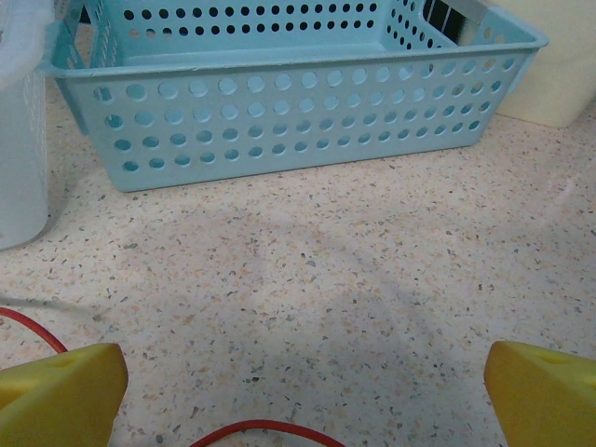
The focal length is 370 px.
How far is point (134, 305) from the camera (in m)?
0.18
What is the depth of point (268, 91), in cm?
19.3
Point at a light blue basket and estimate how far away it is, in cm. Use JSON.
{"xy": [298, 122], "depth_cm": 21.5}
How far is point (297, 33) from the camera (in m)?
0.37
